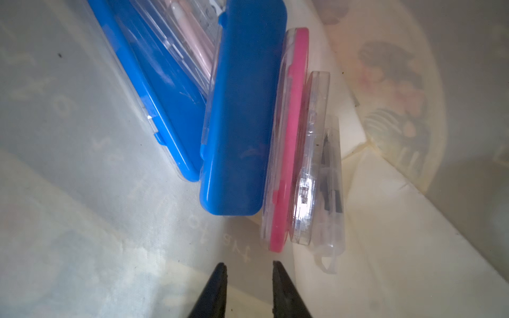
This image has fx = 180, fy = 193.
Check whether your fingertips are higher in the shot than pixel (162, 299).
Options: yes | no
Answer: yes
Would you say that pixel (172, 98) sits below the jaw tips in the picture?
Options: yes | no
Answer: no
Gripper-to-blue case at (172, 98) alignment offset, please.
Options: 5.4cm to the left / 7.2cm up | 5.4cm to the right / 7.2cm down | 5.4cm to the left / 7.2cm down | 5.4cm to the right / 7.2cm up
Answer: 5.4cm to the left / 7.2cm up
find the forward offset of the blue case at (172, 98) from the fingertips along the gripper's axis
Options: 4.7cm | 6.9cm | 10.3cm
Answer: 6.9cm
